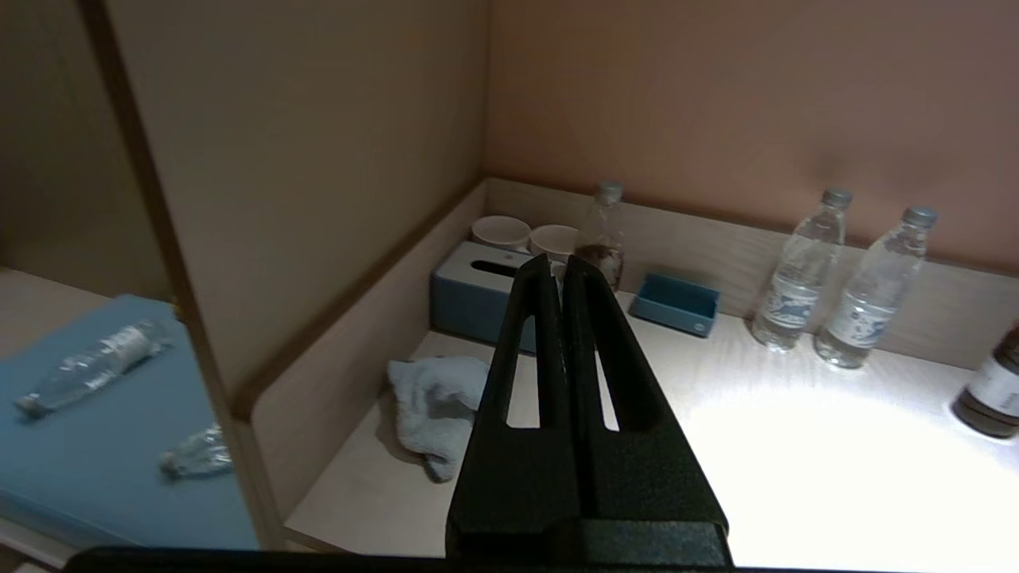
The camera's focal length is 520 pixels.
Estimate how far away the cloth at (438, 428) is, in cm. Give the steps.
Physical span ≈ 12.5 cm
Endpoints: (438, 356), (438, 481)
Span in the image = 481 - 356 = 125 px
Distance = focal length · physical span / span in the image = 520 · 12.5 / 125 = 52.0 cm
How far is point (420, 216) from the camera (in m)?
0.634
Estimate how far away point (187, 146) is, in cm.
30.0
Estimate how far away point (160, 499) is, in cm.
72.0
